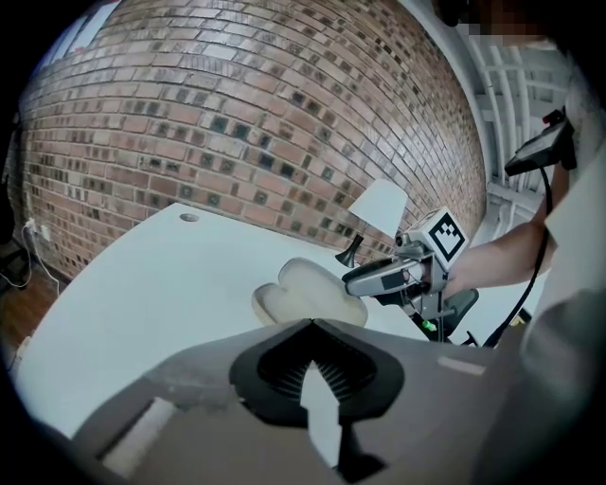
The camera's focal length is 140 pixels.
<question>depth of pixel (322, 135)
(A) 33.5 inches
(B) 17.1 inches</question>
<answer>B</answer>
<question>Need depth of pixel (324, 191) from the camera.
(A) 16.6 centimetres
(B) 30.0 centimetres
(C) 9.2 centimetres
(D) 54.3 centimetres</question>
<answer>D</answer>
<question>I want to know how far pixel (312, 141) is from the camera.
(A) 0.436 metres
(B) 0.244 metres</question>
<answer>A</answer>
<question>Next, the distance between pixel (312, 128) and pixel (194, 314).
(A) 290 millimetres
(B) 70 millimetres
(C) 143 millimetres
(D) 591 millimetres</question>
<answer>D</answer>
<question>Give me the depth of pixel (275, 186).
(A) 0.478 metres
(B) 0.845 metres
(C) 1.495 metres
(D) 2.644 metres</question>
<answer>A</answer>
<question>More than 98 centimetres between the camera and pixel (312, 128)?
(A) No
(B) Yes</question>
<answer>A</answer>
